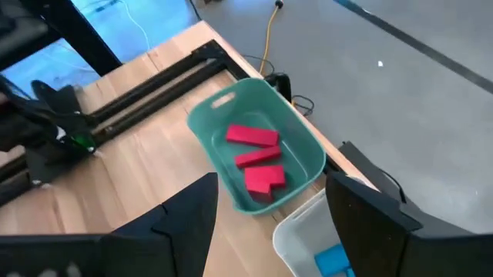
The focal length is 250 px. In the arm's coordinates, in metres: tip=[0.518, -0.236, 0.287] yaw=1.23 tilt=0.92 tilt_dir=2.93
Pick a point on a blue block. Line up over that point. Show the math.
Blue block: pixel (331, 258)
Where the gripper would land: (291, 257)
Offset right in the image ≈ 0.052 m
Offset up in the image ≈ -0.006 m
Image right, in the arm's axes = (cos(yaw), sin(yaw)) = (cos(1.23), sin(1.23)) = (0.334, 0.942)
Image up, in the arm's axes = (-sin(yaw), cos(yaw)) = (-0.942, 0.334)
Move = offset right × image right + offset up × image up = 0.052 × (0.334, 0.942) + (-0.006) × (-0.942, 0.334) = (0.023, 0.047) m
Target = tip + move = (0.518, -0.236) + (0.023, 0.047) = (0.541, -0.189) m
Length of the move = √(0.023² + 0.047²) = 0.052 m
Lined up already (within 0.02 m)? 0.052 ≥ 0.02, so no
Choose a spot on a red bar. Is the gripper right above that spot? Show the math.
Red bar: pixel (263, 138)
Where the gripper would land: (291, 257)
Offset right in the image ≈ -0.033 m
Offset up in the image ≈ 0.182 m
Image right, in the arm's axes = (cos(yaw), sin(yaw)) = (cos(1.23), sin(1.23)) = (0.334, 0.942)
Image up, in the arm's axes = (-sin(yaw), cos(yaw)) = (-0.942, 0.334)
Move = offset right × image right + offset up × image up = -0.033 × (0.334, 0.942) + 0.182 × (-0.942, 0.334) = (-0.182, 0.030) m
Target = tip + move = (0.518, -0.236) + (-0.182, 0.030) = (0.336, -0.206) m
Length of the move = √((-0.182)² + 0.030²) = 0.184 m
Lined up (within 0.02 m)? 0.184 ≥ 0.02, so no
